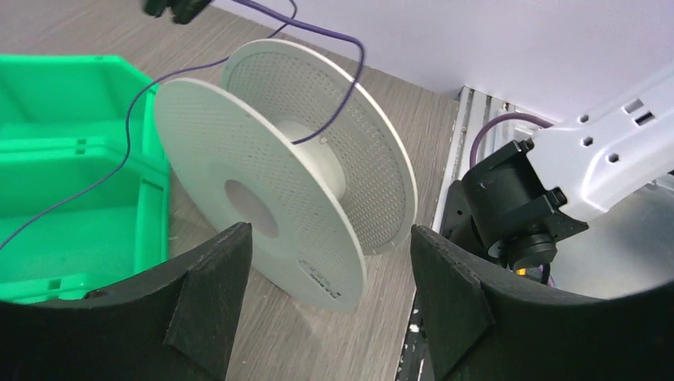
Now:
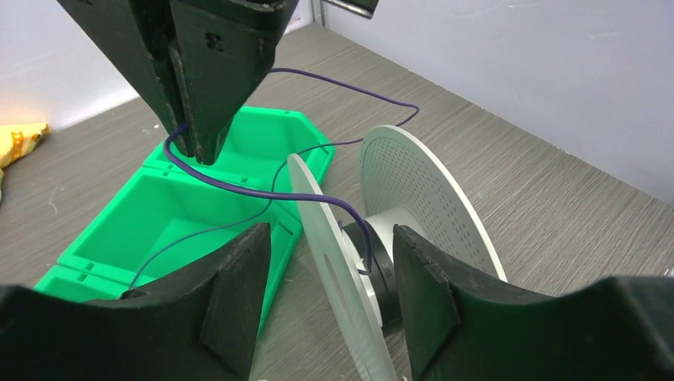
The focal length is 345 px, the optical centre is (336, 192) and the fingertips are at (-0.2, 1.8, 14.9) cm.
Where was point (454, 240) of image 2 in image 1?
[366, 146]
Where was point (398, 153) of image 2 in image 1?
[282, 68]
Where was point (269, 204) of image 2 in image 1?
[124, 161]
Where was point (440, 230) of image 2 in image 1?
[346, 138]
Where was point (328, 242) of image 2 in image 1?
[244, 160]
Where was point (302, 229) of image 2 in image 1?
[171, 180]
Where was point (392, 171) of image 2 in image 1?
[275, 89]
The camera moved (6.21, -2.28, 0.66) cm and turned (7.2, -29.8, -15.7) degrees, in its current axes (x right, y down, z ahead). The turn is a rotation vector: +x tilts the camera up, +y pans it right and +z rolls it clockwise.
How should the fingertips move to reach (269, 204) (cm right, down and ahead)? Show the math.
In image 1: (124, 161)
Lens distortion: small
Corrected for the turn = (124, 161) rotated by (-7.2, 29.8, 15.7) degrees = (332, 181)
Disparity in x = 332 - 269 = 63 px
Pixels from centre = 332 - 336 = -4 px
Depth = (focal length · move right - pixels from centre · move ahead) / disparity = (345 · 6.21 - (-4) · 0.66) / 63 = (2142.45 - (-2.64)) / 63 = 2145.09 / 63 = 34.0 cm
Right of the camera = (x - centre x) · depth / focal length = (269 - 336) · 34.0 / 345 = -6.6 cm
Down from the camera = (y - centre y) · depth / focal length = (204 - 192) · 34.0 / 345 = 1.2 cm
From the fingertips = (right, down, depth) - fingertips = (-6.6, 1.2, 34.0) - (-0.2, 1.8, 14.9) = (-6.4, -0.6, 19.1) cm
Between the fingers? no
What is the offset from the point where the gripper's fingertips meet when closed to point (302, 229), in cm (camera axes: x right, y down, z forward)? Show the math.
In image 1: (171, 180)
Lens distortion: small
Corrected for the turn = (171, 180) rotated by (-7.2, 29.8, 15.7) degrees = (362, 206)
Disparity in x = 362 - 302 = 60 px
Pixels from centre = 362 - 336 = 26 px
Depth = (focal length · move right - pixels from centre · move ahead) / disparity = (345 · 6.21 - 26 · 0.66) / 60 = (2142.45 - 17.16) / 60 = 2125.29 / 60 = 35.4 cm
Right of the camera = (x - centre x) · depth / focal length = (302 - 336) · 35.4 / 345 = -3.5 cm
Down from the camera = (y - centre y) · depth / focal length = (229 - 192) · 35.4 / 345 = 3.8 cm
From the fingertips = (right, down, depth) - fingertips = (-3.5, 3.8, 35.4) - (-0.2, 1.8, 14.9) = (-3.3, 2.0, 20.5) cm
Between the fingers? no
